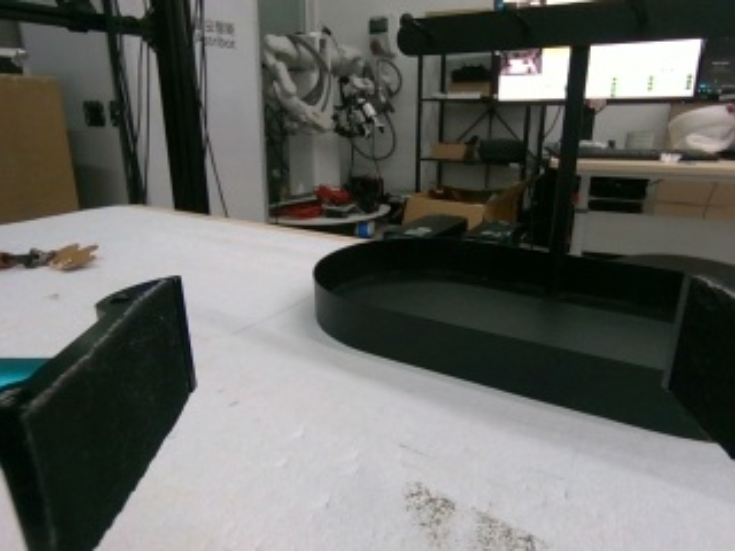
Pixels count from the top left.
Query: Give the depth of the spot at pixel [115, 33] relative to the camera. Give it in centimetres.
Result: Roughly 136.0 centimetres.
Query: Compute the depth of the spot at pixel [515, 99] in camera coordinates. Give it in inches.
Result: The depth is 65.8 inches.
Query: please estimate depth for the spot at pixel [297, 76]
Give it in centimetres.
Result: Approximately 318.6 centimetres.
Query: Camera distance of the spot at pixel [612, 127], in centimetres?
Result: Roughly 269.2 centimetres.
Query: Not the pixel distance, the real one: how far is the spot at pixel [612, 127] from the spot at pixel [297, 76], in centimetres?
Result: About 190.5 centimetres, straight-line.
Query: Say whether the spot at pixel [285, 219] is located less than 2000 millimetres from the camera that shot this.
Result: no
